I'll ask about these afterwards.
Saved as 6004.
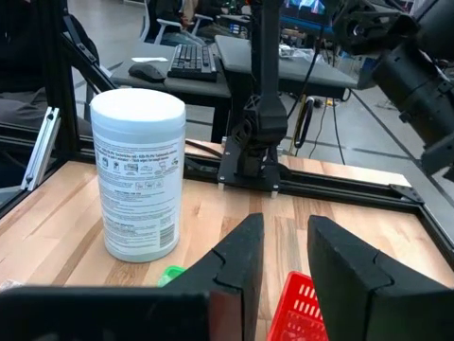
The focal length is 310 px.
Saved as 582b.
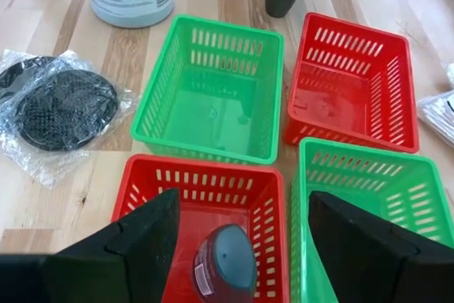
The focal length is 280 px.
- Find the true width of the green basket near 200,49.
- 0.116 meters
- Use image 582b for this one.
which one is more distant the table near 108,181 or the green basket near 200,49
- the green basket
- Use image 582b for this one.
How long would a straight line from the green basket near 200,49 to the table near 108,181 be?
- 0.170 meters
